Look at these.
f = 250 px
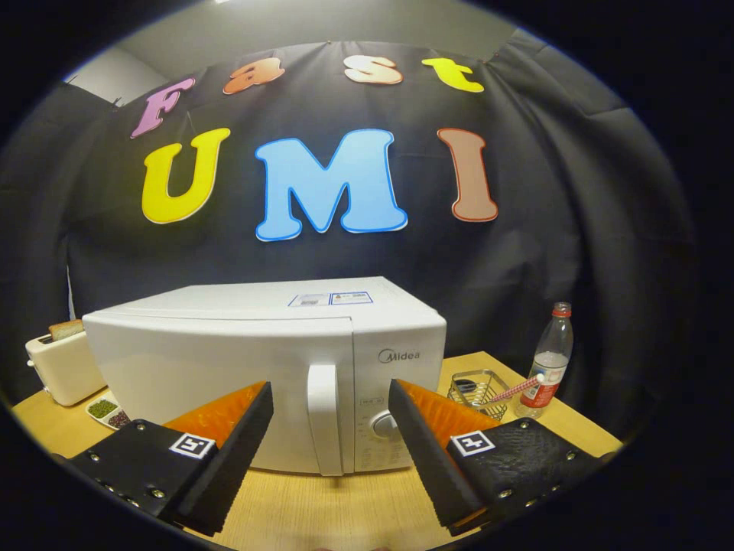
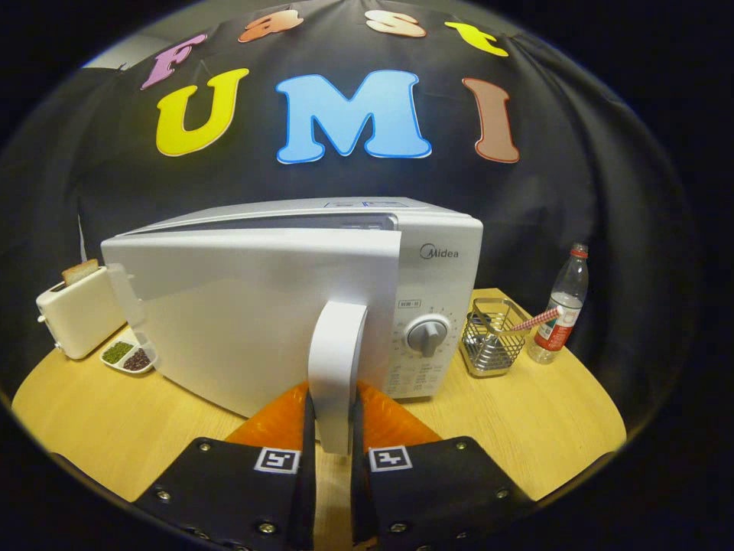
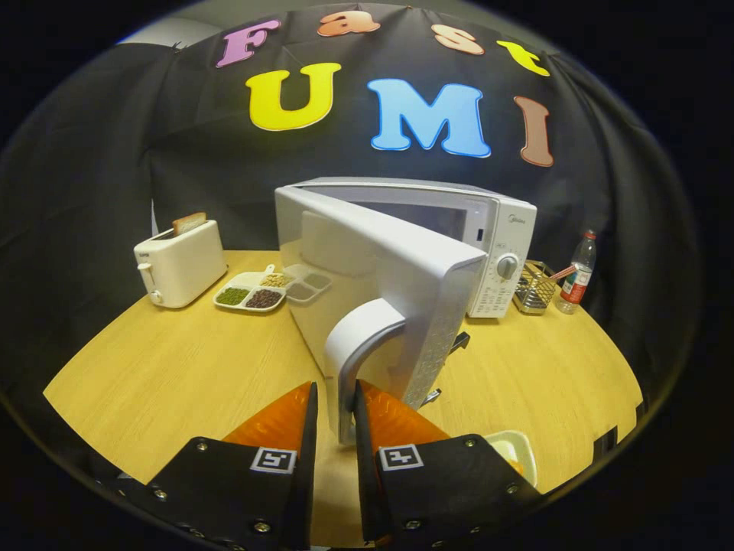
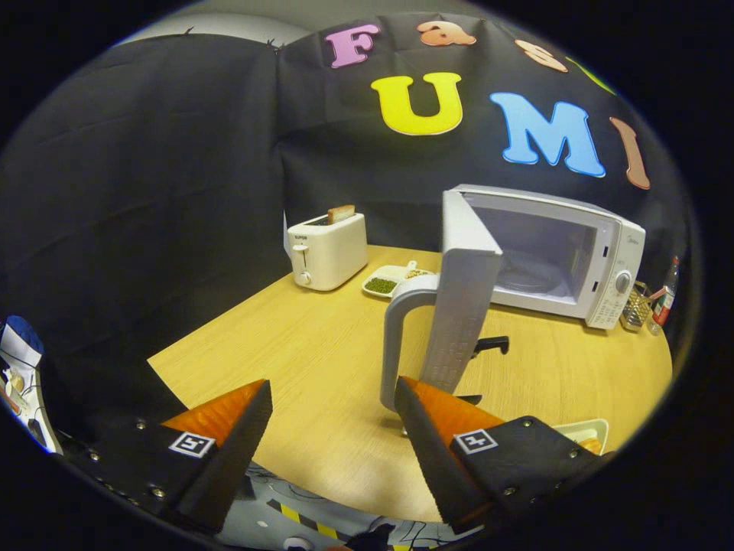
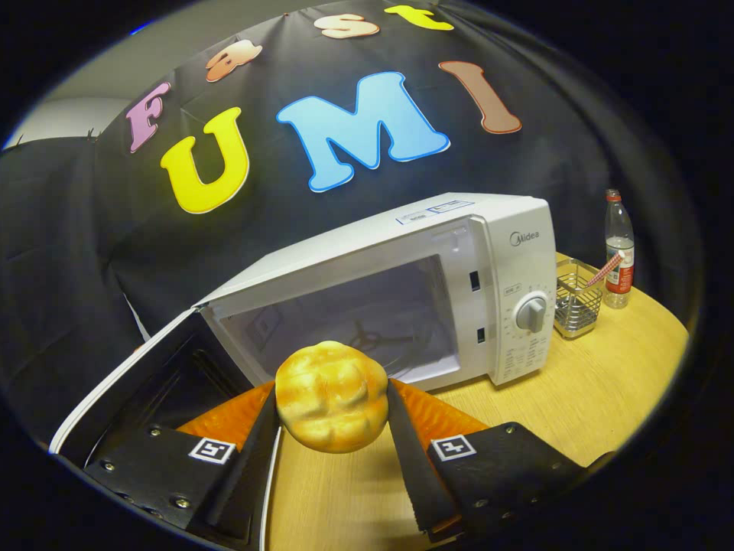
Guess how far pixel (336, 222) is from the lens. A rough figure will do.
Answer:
59 cm
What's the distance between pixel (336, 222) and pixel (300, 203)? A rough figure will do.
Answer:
10 cm
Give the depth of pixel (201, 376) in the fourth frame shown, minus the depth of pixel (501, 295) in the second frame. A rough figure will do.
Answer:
-26 cm
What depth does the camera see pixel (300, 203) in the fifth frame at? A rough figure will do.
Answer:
58 cm
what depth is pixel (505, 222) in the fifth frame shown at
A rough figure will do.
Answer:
18 cm
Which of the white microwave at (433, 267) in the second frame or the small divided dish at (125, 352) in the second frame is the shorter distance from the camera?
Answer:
the white microwave
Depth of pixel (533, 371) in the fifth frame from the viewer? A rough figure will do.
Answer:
25 cm
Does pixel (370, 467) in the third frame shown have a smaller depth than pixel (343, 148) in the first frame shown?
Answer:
yes
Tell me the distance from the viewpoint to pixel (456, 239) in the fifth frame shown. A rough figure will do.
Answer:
20 cm
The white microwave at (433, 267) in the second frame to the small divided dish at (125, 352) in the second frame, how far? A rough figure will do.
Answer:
54 cm
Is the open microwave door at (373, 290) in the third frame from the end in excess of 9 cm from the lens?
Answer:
yes
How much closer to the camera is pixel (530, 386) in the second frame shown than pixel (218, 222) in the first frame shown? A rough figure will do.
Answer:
27 cm
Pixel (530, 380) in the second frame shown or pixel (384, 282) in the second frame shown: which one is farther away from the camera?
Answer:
pixel (530, 380) in the second frame shown
